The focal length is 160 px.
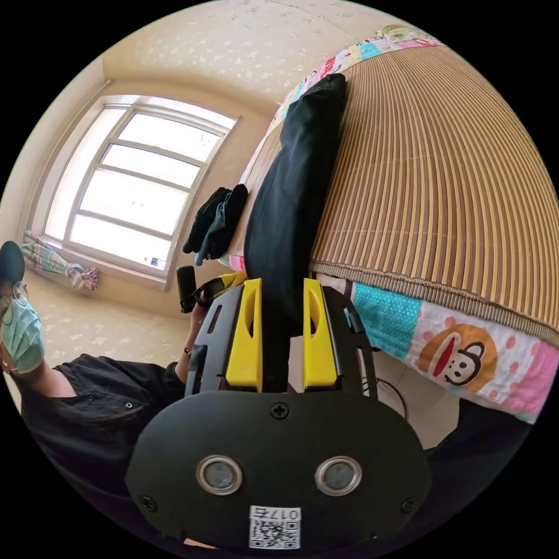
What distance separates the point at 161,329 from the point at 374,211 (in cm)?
162.5

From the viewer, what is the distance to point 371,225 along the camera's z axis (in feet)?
0.46

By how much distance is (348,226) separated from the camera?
0.546 ft

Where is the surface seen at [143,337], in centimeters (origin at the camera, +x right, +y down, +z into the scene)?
(-109.1, 41.3, 98.9)

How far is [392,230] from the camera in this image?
12.0 centimetres

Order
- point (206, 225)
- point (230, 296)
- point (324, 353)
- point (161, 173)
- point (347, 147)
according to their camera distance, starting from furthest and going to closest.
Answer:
point (161, 173) > point (206, 225) > point (347, 147) > point (230, 296) > point (324, 353)

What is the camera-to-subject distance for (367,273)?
5.28 inches

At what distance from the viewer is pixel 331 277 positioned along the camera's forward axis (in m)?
0.17

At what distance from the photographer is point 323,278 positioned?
18.6 cm

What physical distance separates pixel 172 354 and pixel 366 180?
136.0 cm

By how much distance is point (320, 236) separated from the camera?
0.20 meters

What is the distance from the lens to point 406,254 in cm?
10.6

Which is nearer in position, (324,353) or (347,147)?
(324,353)

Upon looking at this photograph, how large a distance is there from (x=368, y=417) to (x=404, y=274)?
0.11 metres

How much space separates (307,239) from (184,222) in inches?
60.66

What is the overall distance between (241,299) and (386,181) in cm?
18.5

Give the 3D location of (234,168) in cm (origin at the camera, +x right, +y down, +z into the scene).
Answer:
(-44.7, -114.8, 132.6)

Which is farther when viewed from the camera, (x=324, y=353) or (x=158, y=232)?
(x=158, y=232)

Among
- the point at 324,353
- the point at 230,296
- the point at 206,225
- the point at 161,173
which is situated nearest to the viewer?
the point at 324,353

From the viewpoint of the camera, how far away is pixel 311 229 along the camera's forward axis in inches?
8.28

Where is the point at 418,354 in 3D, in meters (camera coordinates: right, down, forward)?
(0.109, 0.054, 0.093)

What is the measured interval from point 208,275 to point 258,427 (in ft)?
5.37

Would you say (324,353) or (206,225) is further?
(206,225)
